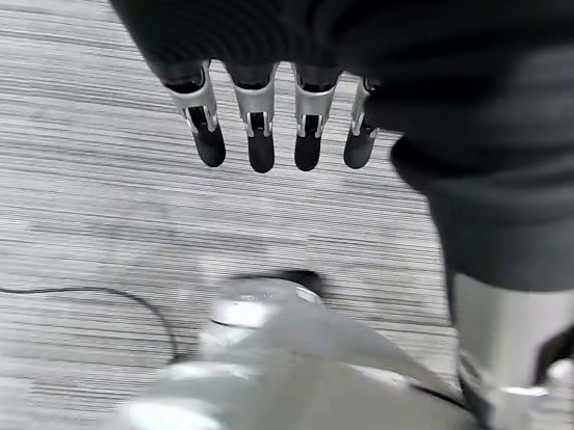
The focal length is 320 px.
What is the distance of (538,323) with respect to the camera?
0.07 metres

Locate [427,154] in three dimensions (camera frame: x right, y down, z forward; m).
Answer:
(0.029, -0.012, 0.065)

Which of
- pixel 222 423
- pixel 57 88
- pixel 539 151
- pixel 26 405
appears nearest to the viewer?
pixel 539 151

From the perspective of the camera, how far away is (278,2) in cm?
6.3

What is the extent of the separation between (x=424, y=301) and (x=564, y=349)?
57.9cm

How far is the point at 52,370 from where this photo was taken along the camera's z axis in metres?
0.53

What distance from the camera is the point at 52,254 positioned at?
1.842 feet

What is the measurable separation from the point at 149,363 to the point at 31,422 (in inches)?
8.08

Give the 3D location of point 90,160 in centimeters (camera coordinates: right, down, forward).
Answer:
(-35.4, -9.7, 60.7)

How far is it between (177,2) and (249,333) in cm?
18.5

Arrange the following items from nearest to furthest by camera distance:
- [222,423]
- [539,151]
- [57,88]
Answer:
[539,151] < [222,423] < [57,88]

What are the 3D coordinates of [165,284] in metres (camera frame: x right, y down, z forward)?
(-0.212, 0.123, 0.568)

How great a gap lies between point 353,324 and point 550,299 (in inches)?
6.55

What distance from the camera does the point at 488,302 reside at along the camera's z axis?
0.07 meters

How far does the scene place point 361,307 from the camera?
0.59 metres

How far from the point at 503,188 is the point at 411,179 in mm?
19

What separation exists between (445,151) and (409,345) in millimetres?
610

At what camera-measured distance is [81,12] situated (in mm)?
669

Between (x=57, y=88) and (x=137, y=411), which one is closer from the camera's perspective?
(x=137, y=411)

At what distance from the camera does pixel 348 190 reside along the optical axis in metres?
0.63

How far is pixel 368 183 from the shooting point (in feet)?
2.08

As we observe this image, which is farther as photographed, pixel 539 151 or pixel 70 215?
pixel 70 215
